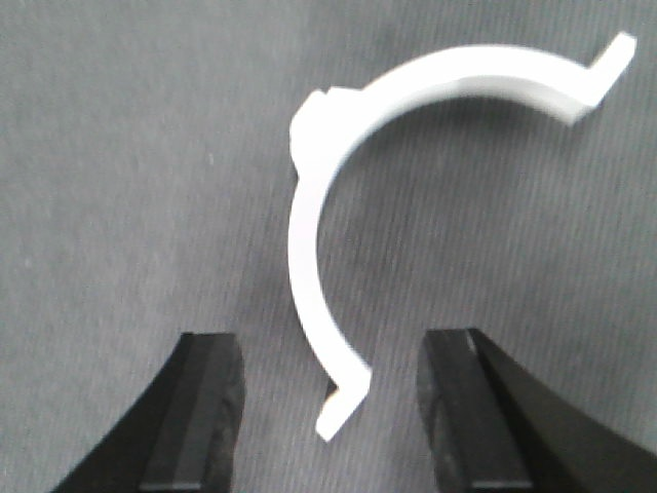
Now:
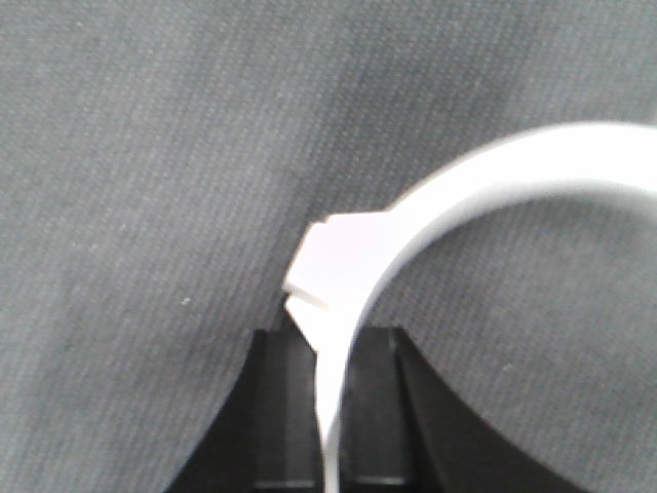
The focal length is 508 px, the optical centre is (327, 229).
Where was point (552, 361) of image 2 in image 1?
[503, 170]
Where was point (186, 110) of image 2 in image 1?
[222, 52]
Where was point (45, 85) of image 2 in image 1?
[130, 56]
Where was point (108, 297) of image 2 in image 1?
[189, 185]
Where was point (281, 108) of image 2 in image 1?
[284, 37]
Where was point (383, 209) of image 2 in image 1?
[360, 88]
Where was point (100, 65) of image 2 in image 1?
[163, 35]
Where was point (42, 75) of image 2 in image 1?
[127, 50]
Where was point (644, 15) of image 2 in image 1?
out of view
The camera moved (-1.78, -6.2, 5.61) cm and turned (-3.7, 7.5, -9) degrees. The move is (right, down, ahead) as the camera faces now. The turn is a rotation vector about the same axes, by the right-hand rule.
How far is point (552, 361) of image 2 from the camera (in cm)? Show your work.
Same point in image 1: (503, 170)
Lens distortion: small
Without the rotation = (503, 170) rotated by (3.7, -7.5, 9) degrees = (442, 162)
Parallax in y = 162 − 361 = -199 px
Pixels from centre = 162 − 229 = -67 px
Depth = (focal length × move down − pixels from centre × move ahead) ÷ parallax = (508 × (-6.2) − (-67) × 5.61) ÷ (-199) = (-3149.6 − (-375.87)) ÷ (-199) = -2773.73 ÷ (-199) = 13.9 cm
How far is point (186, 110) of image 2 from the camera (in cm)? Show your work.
Same point in image 1: (222, 52)
Lens distortion: small
Without the rotation = (222, 52) rotated by (3.7, -7.5, 9) degrees = (181, -13)
Parallax in y = -13 − 110 = -123 px
Pixels from centre = -13 − 229 = -242 px
Depth = (focal length × move down − pixels from centre × move ahead) ÷ parallax = (508 × (-6.2) − (-242) × 5.61) ÷ (-123) = (-3149.6 − (-1357.62)) ÷ (-123) = -1791.98 ÷ (-123) = 14.6 cm
